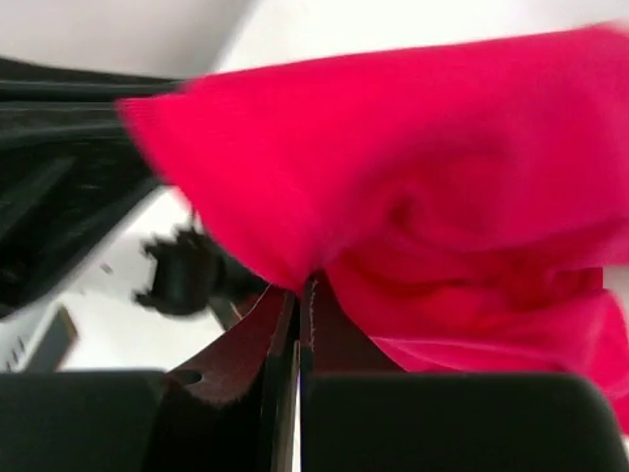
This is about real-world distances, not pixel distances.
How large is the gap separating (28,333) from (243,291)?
20.94 inches

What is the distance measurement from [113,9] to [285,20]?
0.710ft

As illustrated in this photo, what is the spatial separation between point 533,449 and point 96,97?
137 mm

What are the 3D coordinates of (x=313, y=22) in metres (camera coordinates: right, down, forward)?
(-0.001, -0.252, 0.600)

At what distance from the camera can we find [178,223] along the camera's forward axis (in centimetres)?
68.6

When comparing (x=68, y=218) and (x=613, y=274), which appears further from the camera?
(x=613, y=274)

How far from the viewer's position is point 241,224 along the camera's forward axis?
13.4cm

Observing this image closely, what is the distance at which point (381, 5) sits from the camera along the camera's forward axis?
1.784ft

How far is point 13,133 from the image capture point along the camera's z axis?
125 mm

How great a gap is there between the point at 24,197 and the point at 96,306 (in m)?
0.719

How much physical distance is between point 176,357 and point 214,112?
23.35 inches

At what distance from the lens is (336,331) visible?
96 millimetres

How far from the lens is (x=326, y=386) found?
1.34 inches

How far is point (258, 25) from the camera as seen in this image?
657 mm

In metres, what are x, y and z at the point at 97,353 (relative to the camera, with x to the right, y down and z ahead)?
(-0.324, 0.175, 0.784)

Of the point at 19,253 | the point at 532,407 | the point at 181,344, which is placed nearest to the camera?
the point at 532,407

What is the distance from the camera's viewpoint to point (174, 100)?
0.135 m

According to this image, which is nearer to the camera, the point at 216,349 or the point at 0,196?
the point at 216,349

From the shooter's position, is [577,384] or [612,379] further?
[612,379]

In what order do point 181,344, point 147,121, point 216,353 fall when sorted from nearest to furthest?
point 216,353
point 147,121
point 181,344

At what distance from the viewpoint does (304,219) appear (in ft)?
0.448

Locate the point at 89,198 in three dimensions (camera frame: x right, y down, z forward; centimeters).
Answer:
(-6.3, -1.1, 14.6)

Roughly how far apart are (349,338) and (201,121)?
7.4 centimetres
